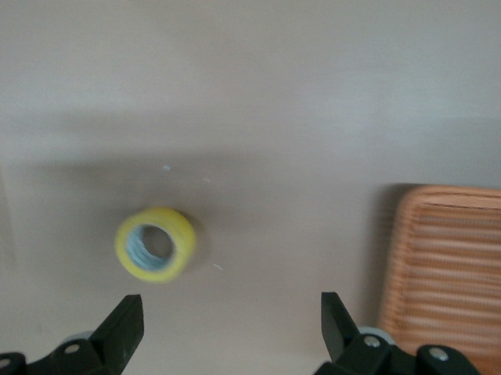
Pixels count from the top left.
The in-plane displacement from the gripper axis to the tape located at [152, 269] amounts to 5.4 inches to the left and 3.7 inches down.
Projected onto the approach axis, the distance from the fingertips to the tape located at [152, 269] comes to 11.1 inches.
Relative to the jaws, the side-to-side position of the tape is 5.4 inches to the left.
